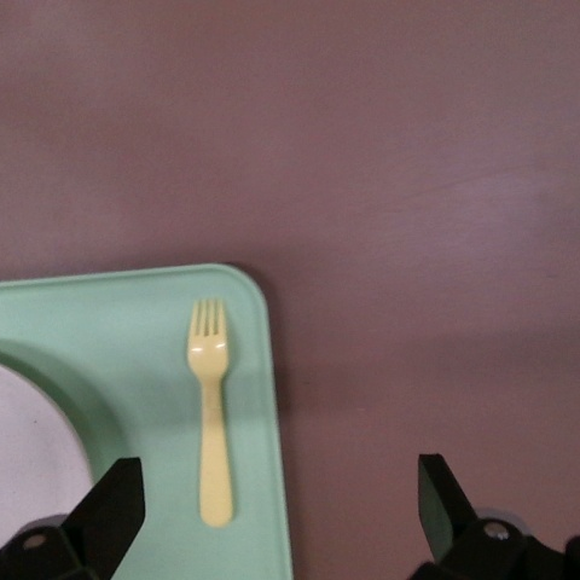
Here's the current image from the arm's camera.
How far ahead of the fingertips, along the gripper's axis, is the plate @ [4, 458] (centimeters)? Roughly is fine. 15
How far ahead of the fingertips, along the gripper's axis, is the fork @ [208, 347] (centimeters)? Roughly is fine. 14
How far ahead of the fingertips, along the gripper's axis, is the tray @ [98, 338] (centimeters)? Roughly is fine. 15
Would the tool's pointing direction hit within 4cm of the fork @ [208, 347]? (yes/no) No.
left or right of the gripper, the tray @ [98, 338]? left
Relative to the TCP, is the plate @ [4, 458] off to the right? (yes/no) No.
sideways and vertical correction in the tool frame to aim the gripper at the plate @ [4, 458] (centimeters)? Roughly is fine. 20 left and 7 down
